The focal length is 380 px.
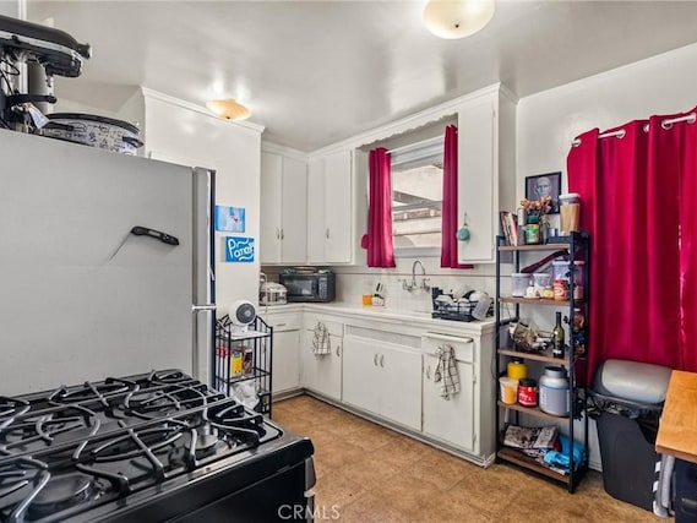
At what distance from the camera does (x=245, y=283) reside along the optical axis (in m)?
3.33

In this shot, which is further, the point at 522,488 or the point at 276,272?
the point at 276,272

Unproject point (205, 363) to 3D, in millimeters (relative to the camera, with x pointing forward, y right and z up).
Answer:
(1412, -520, -370)

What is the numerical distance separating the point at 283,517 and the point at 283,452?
119 mm

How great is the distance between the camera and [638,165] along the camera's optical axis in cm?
211

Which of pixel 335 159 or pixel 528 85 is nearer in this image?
pixel 528 85

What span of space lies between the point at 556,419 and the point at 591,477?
484mm

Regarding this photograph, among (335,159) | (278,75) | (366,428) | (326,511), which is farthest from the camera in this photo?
(335,159)

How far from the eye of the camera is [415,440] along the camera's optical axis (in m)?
2.74

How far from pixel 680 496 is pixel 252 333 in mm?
2671

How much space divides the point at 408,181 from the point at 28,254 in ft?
9.84

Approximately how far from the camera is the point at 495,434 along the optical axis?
97.7 inches

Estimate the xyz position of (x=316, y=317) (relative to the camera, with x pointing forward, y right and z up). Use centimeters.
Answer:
(359, -29, -53)

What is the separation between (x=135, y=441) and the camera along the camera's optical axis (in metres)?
0.66

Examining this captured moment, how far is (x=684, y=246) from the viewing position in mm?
1950

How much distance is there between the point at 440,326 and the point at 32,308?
215cm

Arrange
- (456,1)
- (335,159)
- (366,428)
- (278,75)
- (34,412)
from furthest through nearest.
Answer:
(335,159), (366,428), (278,75), (456,1), (34,412)

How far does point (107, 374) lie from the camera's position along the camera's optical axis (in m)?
1.14

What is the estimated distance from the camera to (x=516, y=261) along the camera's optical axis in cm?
260

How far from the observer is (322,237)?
3.98m

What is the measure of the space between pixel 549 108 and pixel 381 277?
1951 mm

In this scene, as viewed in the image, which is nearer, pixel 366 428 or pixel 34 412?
pixel 34 412

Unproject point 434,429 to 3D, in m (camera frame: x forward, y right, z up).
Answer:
(2.60, 0.59, -1.15)
